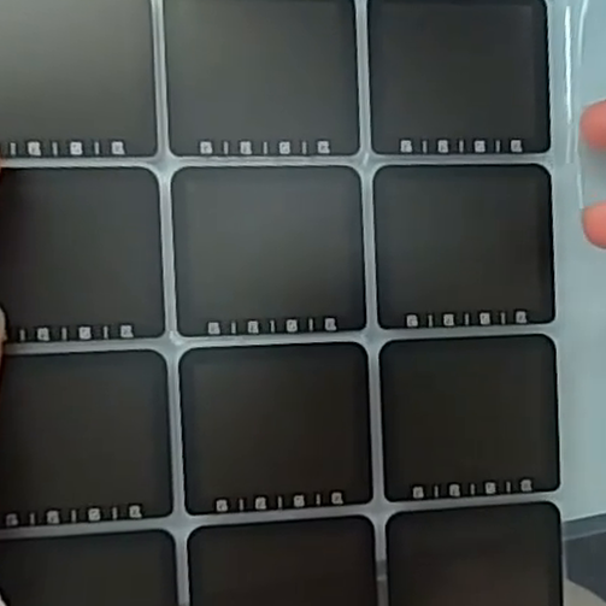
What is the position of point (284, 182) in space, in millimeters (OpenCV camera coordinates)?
(-4, -36, 257)

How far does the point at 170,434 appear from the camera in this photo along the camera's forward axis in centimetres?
25.4

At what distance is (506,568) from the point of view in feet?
0.841

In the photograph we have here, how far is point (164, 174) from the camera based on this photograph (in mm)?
255

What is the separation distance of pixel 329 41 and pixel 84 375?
122 millimetres

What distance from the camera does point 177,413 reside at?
25.4cm

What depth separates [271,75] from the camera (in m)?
0.257

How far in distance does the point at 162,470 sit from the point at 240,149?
9.7cm

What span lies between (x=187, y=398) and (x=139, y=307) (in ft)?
0.098

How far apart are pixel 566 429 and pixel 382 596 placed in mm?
77

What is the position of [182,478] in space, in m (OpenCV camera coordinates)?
(-0.035, 0.052, 0.253)

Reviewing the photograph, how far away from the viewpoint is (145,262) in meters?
0.254

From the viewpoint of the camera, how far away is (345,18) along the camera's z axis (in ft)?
0.847

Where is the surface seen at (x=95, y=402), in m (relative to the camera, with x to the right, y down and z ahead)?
(-0.059, 0.029, 0.253)

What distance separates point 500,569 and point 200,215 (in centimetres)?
14.3

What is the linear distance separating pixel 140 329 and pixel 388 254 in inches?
3.01

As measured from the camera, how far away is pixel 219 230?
0.255 meters

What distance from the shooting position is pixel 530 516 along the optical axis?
0.257 m
